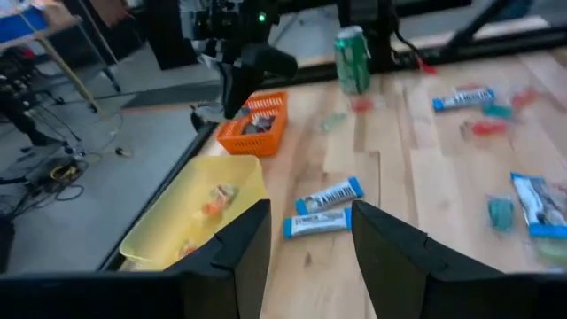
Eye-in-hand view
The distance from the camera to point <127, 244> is 14.0 inches.
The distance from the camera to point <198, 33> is 12.7 inches.
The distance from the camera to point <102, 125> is 129.0 inches.
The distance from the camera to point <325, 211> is 15.4 inches.
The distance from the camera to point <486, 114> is 17.7 inches.
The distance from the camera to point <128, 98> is 148.1 inches.
